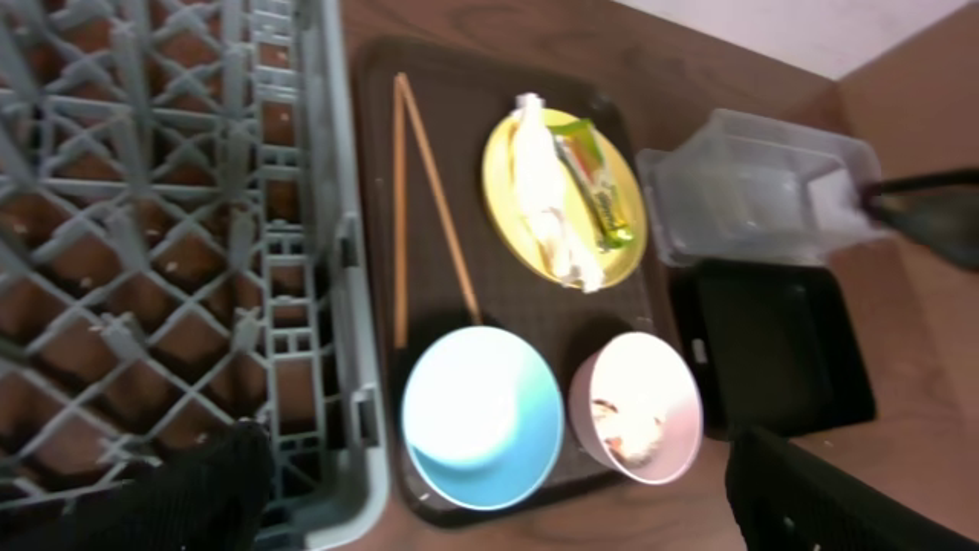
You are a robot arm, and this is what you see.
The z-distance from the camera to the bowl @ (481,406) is 0.38 m.
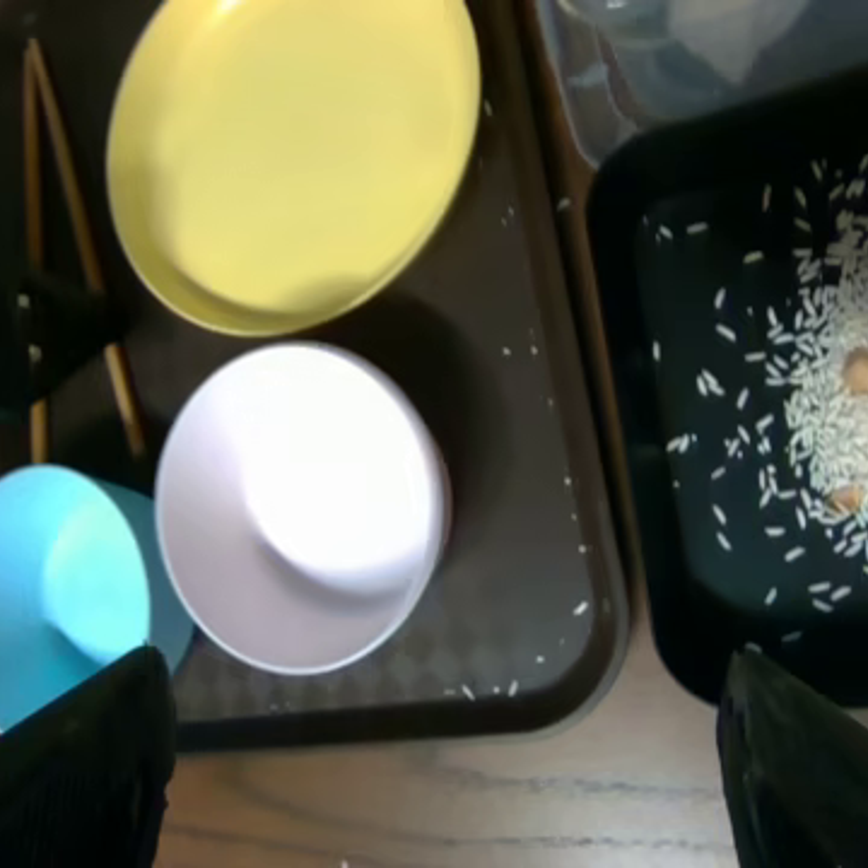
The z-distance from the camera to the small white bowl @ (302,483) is 0.33 m.
